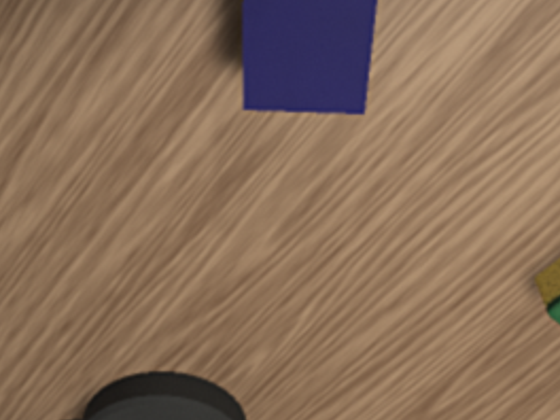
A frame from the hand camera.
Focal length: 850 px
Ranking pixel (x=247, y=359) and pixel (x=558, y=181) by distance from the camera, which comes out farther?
pixel (x=247, y=359)
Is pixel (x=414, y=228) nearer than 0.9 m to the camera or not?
yes
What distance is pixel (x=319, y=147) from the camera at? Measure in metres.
0.366 m
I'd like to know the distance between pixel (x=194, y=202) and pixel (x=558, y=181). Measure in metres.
0.165 m
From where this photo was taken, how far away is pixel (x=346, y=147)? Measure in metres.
0.366 m
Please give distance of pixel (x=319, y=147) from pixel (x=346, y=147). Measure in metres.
0.012 m
